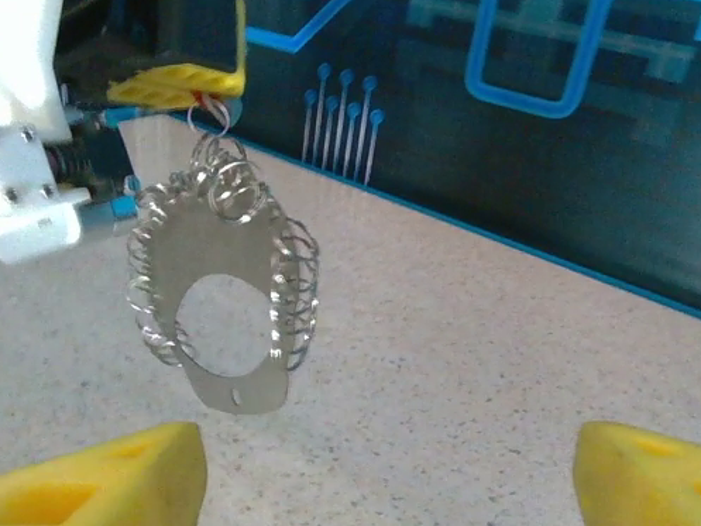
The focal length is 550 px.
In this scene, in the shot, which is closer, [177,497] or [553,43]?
[177,497]

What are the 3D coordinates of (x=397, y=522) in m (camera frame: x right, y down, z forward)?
(0.026, 0.143, 0.307)

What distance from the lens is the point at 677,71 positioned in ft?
1.639

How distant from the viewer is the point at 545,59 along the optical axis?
0.565 metres

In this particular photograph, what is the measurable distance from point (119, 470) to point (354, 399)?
31.9cm

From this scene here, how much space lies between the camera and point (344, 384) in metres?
0.399

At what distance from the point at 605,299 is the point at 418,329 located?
213mm

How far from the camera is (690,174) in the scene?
1.715ft

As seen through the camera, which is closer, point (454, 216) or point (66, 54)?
point (66, 54)

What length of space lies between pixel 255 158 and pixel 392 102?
0.210m

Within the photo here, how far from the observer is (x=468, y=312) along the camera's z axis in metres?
0.495

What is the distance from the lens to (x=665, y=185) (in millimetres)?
540

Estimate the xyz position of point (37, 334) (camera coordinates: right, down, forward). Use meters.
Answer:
(-0.225, 0.052, 0.409)

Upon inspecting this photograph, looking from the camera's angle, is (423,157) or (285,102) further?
(285,102)

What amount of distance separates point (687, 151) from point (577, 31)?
162mm

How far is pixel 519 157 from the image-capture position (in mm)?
618

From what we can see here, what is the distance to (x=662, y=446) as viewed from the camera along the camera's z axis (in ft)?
0.256
